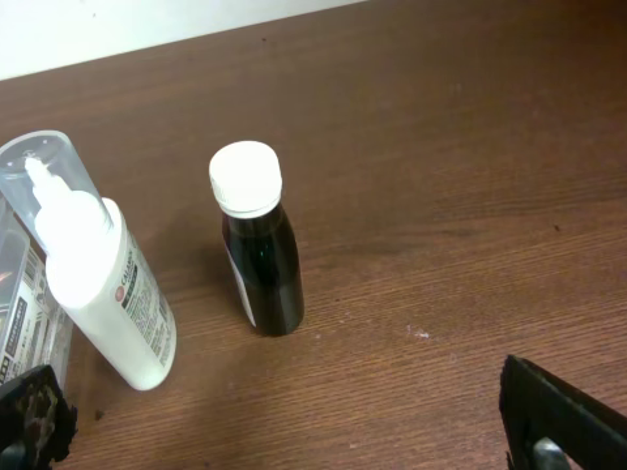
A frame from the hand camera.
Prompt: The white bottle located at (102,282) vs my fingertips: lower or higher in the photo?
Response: higher

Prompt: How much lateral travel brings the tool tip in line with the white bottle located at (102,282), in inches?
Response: left 2.5 in

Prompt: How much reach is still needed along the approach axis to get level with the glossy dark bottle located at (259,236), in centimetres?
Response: 10.1 cm

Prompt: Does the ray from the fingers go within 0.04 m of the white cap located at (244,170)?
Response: yes

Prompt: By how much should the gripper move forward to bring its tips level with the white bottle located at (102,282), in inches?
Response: 2.9 in

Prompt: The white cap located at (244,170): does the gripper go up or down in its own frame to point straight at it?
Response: up

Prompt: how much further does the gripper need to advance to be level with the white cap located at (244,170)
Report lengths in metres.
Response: 0.101 m

